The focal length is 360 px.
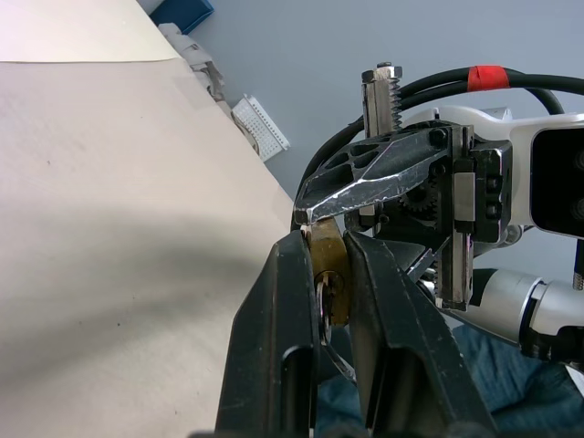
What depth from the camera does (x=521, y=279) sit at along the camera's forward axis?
1.086 feet

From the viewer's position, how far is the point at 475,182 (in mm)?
133

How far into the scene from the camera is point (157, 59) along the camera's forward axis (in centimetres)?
50.1

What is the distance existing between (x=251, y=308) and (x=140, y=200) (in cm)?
25.6

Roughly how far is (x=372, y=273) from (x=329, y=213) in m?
0.027

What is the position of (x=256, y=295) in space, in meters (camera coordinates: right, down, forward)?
(-0.007, 0.015, 0.073)

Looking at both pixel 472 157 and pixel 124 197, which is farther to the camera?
pixel 124 197

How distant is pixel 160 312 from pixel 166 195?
12.3cm

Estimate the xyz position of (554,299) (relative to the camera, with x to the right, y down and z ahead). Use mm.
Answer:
(225, 68, 304)

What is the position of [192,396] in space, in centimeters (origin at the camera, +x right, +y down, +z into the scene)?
(-6.4, 11.3, 22.7)

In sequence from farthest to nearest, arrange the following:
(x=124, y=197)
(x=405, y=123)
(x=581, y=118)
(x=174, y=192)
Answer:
1. (x=174, y=192)
2. (x=124, y=197)
3. (x=405, y=123)
4. (x=581, y=118)

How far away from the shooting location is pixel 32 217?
20.4 centimetres

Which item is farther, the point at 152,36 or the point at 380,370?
the point at 152,36

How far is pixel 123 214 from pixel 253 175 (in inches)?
12.21

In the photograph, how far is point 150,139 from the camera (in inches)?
14.29

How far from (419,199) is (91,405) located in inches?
7.19

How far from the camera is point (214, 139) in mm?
516

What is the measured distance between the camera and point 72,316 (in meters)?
0.192

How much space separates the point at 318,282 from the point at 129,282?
0.189 meters

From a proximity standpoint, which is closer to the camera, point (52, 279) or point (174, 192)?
point (52, 279)

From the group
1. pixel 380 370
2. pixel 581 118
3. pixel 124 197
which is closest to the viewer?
pixel 380 370

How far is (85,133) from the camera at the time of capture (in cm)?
28.4

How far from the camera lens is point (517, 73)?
0.146 m
